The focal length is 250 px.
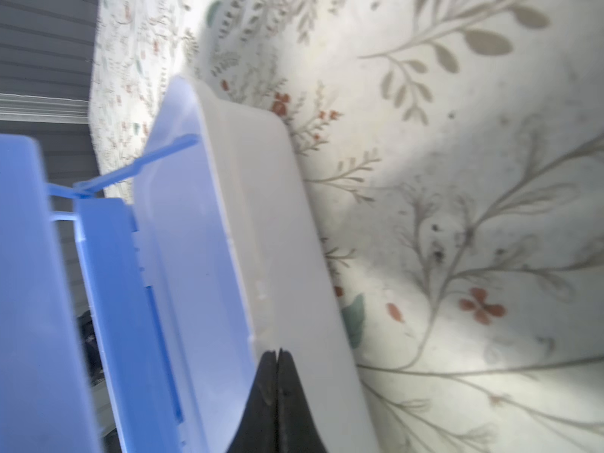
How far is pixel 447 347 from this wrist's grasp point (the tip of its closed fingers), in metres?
0.067

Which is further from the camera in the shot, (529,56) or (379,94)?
(379,94)

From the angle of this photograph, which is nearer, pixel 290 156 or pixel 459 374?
pixel 459 374

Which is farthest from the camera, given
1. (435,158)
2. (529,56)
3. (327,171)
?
(327,171)

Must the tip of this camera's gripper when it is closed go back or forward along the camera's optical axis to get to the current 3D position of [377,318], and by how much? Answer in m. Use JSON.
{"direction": "forward", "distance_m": 0.031}

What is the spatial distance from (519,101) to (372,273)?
76 millimetres

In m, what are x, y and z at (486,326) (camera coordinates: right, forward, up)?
(0.063, 0.096, -0.032)

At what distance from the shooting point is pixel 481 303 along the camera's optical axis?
9.5 cm

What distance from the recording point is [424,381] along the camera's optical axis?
4.53 inches

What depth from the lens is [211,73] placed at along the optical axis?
18.8 cm

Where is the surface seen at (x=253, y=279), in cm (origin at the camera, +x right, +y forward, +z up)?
(-1.9, 9.6, -1.9)

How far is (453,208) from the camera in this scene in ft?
0.313

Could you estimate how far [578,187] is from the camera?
2.94 inches

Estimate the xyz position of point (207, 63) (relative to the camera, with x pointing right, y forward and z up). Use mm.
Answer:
(-74, 189, 119)

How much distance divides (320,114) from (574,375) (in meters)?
0.124

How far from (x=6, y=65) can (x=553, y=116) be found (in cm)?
87.6

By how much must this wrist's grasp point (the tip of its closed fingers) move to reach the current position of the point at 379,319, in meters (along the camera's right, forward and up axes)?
(0.046, 0.031, 0.007)

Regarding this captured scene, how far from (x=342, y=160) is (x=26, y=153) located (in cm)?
15.6

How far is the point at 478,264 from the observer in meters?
0.093

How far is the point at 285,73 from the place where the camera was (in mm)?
137

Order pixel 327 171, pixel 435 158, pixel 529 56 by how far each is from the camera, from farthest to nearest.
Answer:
pixel 327 171 → pixel 435 158 → pixel 529 56

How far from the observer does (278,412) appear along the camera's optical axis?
0.067 meters

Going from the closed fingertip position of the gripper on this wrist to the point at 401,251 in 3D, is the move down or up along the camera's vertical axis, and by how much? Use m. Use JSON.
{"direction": "up", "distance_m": 0.039}

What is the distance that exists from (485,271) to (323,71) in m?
0.102

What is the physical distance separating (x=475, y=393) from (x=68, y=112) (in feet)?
3.276

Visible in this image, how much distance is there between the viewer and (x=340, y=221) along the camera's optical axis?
5.13 inches

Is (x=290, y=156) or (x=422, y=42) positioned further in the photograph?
(x=290, y=156)
